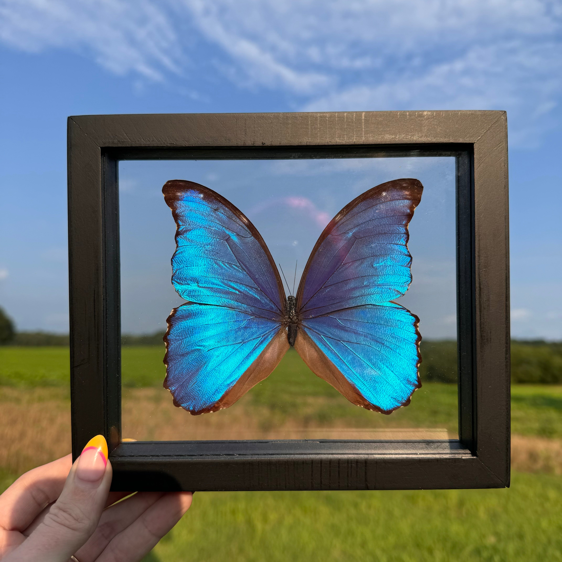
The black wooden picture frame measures 20.0 cm across.
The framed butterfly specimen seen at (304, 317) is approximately 20.2 cm in width.
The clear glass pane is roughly 15.7 cm across.
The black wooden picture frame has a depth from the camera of 19.9 cm.
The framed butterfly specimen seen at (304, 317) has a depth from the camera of 20.6 cm.
